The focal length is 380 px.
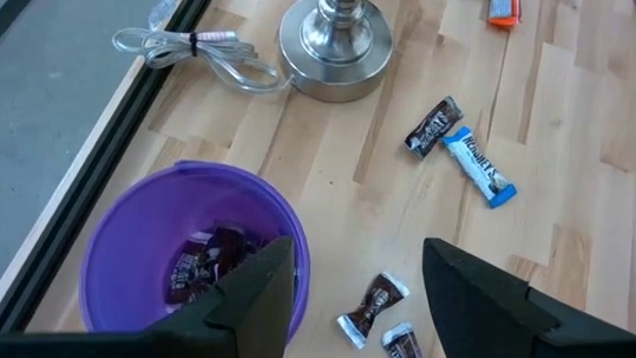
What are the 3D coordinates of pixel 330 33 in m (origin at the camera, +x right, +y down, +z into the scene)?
(0.013, -0.148, 0.393)

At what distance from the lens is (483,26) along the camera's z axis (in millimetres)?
480

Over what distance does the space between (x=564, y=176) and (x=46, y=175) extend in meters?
1.395

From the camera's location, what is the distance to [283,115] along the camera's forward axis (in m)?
0.419

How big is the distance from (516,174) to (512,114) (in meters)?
0.075

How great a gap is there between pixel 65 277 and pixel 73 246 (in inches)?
1.10

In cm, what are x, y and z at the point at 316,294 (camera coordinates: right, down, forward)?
(-0.1, 10.9, 35.8)

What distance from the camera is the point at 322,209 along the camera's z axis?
1.267 feet

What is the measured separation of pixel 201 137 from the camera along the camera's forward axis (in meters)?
0.403

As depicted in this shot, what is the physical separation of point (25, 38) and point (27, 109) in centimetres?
29.9

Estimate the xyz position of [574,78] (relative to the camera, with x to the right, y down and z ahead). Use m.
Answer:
(0.316, -0.124, 0.464)

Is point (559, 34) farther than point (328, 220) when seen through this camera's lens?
Yes

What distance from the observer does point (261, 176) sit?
1.290ft

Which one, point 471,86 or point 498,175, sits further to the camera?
point 471,86

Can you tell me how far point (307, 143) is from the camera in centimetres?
40.9

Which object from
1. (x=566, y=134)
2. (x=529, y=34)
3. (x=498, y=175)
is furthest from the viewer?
(x=529, y=34)

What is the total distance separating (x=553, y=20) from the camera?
492 mm

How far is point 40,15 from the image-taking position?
4.701ft

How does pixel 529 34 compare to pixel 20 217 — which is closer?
pixel 529 34

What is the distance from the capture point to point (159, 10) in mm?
414

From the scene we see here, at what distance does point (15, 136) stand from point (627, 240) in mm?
1598

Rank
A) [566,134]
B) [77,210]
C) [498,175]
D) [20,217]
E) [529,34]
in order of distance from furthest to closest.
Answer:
1. [20,217]
2. [529,34]
3. [566,134]
4. [498,175]
5. [77,210]

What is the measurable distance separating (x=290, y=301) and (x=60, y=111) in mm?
1504
